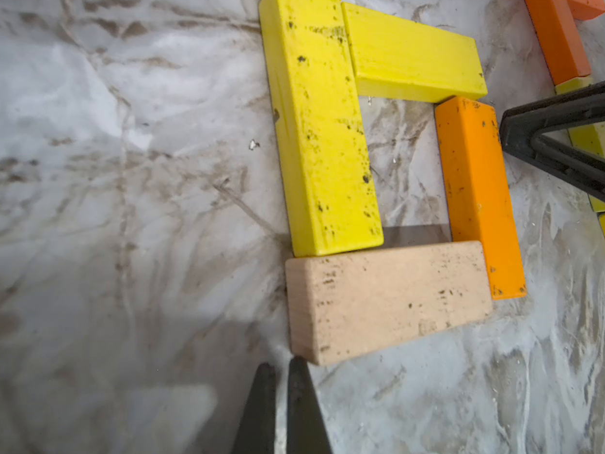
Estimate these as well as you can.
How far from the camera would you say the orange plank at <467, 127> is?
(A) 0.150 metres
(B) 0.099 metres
A

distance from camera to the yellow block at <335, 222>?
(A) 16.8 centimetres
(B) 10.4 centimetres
B

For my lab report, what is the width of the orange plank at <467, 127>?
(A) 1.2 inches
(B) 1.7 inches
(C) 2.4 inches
A

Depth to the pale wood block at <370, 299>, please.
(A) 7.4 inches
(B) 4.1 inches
B

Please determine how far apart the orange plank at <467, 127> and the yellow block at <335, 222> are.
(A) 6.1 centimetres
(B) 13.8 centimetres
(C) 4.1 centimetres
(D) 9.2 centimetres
D

